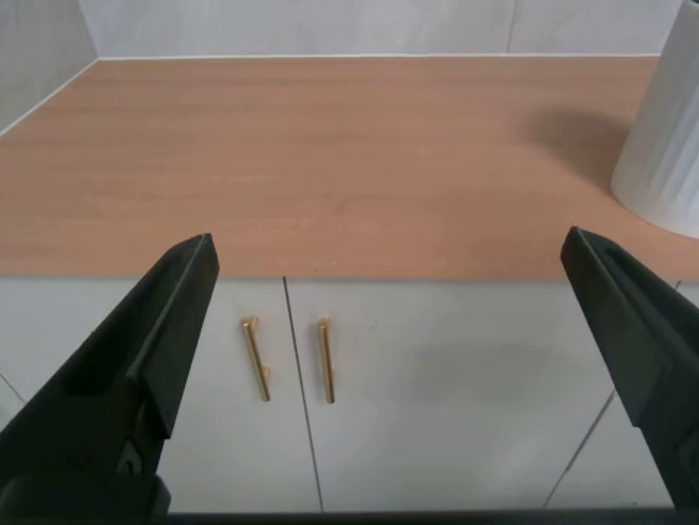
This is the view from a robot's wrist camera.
(1) Straight-line distance, pixel <270, 223> to pixel <360, 414>? Report lengths in centimeters.
Solution: 31.9
(2) distance camera pixel <121, 126>
Report lengths in centimeters.
Solution: 69.6
(3) Find the depth of pixel <357, 155>. Report lengths in centimeters.
Solution: 61.1
(4) distance camera pixel <439, 376>
Report lengths in centimeters.
Solution: 59.1
(5) Which is the closer of the two, pixel <300, 137> or pixel <270, 223>?
Solution: pixel <270, 223>
(6) Depth of pixel <360, 414> from the viewer? Report lengths in centimeters.
Solution: 66.9
(7) Please give distance of pixel <357, 155> from pixel <439, 376>. Report lengths in centimeters.
Solution: 29.7
(8) Along the viewing direction, how far away is pixel <79, 24>? Report lengths in centimeters.
Solution: 84.1
